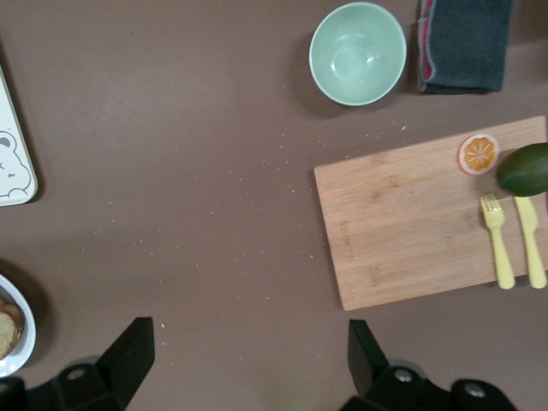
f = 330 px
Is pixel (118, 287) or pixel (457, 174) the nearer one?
pixel (457, 174)
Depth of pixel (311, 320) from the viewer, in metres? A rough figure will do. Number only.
0.56
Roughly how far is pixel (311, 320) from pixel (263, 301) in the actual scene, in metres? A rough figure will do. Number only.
0.09
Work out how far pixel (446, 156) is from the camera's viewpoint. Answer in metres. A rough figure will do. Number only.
0.47
